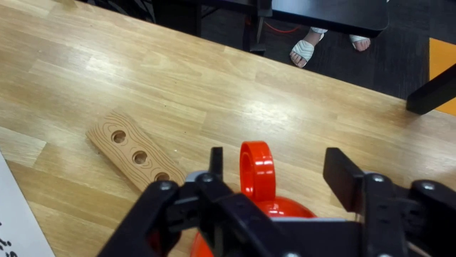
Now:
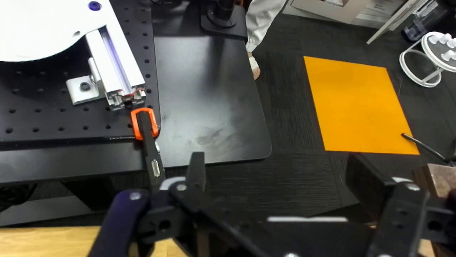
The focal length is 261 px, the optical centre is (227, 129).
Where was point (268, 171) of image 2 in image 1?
hidden
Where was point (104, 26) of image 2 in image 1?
out of view
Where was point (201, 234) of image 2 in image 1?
on the gripper
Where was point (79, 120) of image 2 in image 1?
out of view
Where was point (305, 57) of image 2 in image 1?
[431, 39]
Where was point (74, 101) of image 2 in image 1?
out of view
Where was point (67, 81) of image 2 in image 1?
out of view
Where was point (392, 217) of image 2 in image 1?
on the gripper
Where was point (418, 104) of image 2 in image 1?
out of view
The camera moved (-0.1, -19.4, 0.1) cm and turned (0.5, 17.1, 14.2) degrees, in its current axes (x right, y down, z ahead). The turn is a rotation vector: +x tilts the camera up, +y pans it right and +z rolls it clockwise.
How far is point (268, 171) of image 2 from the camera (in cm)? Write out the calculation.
Same point in image 1: hidden, so can't triangulate
Estimated depth ≈ 113.1 cm
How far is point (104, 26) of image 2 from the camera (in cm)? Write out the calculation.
Same point in image 1: out of view, so can't triangulate
Estimated depth ≈ 33.2 cm
